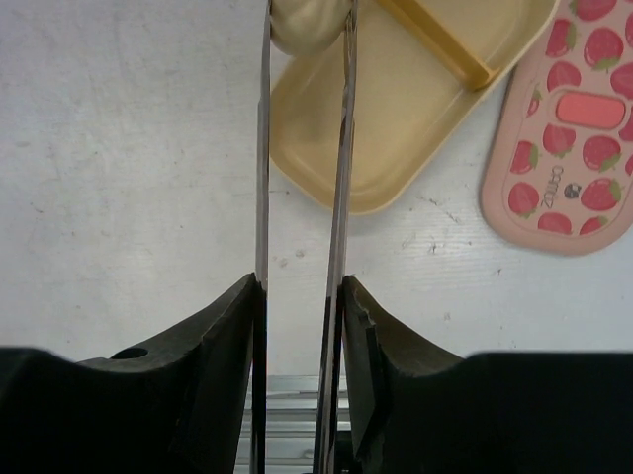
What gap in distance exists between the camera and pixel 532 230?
266 millimetres

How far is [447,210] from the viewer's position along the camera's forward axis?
0.915 feet

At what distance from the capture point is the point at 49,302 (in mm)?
340

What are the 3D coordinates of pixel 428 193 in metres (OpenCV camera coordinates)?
(0.080, -0.036, 0.278)

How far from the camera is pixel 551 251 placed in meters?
0.27

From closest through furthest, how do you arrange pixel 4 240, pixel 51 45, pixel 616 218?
pixel 616 218, pixel 51 45, pixel 4 240

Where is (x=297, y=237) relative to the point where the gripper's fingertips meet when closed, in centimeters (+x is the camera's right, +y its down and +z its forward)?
(-0.9, -2.1, 14.8)

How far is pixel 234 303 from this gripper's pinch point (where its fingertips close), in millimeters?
43

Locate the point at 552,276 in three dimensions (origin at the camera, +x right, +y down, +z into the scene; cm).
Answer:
(17.3, 2.4, 28.2)

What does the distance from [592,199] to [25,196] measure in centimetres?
43.0

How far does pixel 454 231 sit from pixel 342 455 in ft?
0.72

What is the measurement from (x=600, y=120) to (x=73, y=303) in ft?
1.40

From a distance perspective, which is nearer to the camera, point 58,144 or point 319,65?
point 319,65

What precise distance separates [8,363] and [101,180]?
0.31m

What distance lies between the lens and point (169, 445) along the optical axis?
6.4 cm

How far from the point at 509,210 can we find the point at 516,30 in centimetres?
11.3

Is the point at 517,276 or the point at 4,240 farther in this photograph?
the point at 4,240

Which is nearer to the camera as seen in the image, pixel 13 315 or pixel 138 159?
pixel 138 159

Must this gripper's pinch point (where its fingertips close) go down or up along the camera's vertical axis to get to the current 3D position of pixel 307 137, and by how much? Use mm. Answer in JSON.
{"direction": "up", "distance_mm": 91}

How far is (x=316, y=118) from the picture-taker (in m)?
0.27

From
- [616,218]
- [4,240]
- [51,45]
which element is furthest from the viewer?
[4,240]

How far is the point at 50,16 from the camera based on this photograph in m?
0.28

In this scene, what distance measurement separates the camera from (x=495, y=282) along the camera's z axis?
11.35 inches

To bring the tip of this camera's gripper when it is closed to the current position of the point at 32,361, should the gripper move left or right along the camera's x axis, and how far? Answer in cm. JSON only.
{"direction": "left", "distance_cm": 2.0}

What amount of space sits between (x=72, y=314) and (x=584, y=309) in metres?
0.42

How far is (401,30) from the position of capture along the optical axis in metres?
0.25

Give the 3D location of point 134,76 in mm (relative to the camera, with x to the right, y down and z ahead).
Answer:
(-134, -122, 282)
